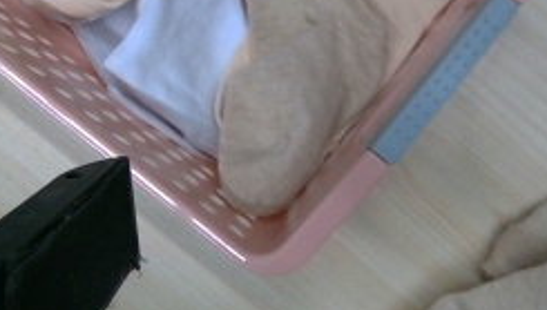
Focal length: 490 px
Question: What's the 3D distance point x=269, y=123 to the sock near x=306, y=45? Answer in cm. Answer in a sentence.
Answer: Measured point to point, point x=269, y=123 and the sock near x=306, y=45 are 4.1 cm apart.

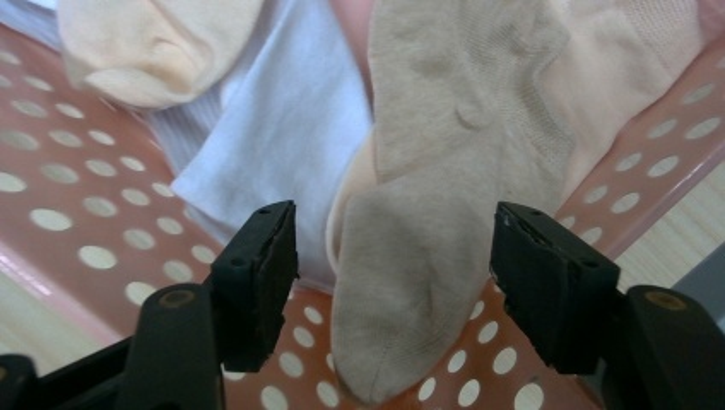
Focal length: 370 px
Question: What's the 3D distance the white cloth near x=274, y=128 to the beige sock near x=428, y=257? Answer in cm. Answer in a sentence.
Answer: Measured point to point, the white cloth near x=274, y=128 and the beige sock near x=428, y=257 are 6.8 cm apart.

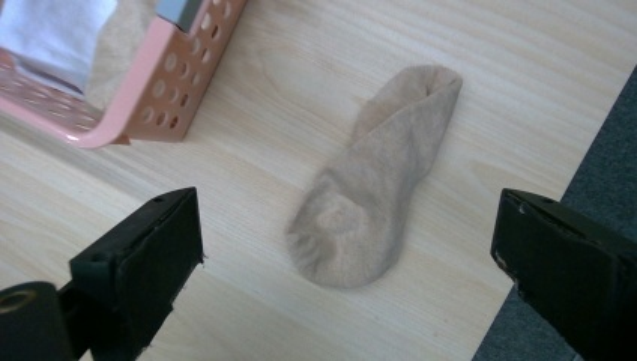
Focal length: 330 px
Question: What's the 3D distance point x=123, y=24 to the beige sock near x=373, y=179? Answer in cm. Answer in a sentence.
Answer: Measured point to point, point x=123, y=24 and the beige sock near x=373, y=179 are 17.1 cm apart.

